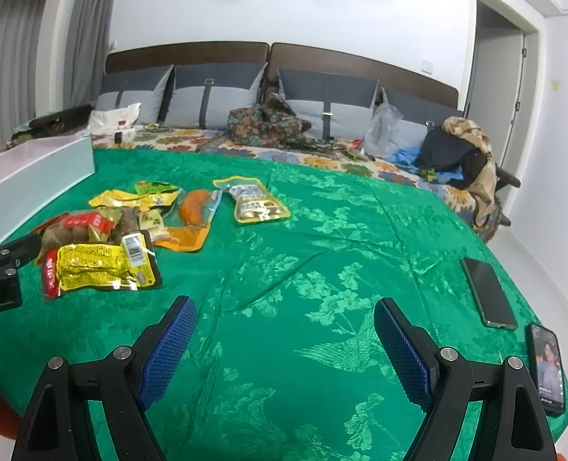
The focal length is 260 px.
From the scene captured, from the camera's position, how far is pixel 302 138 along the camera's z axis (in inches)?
42.56

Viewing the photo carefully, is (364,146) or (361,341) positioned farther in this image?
(364,146)

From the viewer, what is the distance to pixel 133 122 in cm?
126.8

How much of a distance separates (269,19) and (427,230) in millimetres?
1595

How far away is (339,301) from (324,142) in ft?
3.25

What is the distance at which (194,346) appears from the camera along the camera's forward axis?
0.21 metres

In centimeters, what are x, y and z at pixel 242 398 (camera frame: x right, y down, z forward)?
(-3.3, 13.6, 17.6)

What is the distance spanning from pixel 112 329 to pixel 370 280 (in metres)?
0.31

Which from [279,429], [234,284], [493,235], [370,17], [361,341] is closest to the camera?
[279,429]

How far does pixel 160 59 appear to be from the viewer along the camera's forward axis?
132.6 centimetres

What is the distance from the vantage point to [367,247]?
1.279ft

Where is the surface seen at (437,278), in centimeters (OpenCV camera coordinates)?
(23.2, 7.2, 33.8)

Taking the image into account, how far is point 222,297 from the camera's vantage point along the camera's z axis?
0.881 ft

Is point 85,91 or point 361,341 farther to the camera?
point 85,91

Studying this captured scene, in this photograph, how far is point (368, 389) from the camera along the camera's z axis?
191 millimetres

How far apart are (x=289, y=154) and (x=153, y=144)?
624 mm

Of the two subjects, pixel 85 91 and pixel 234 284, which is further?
pixel 85 91

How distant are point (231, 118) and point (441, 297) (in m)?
1.16

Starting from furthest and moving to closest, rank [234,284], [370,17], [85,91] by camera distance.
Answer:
1. [85,91]
2. [370,17]
3. [234,284]

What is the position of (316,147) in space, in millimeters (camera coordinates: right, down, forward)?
(147, -371, 1120)

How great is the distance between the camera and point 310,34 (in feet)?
4.21

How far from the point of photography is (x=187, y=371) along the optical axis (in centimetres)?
18.7

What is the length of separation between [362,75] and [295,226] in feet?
4.53
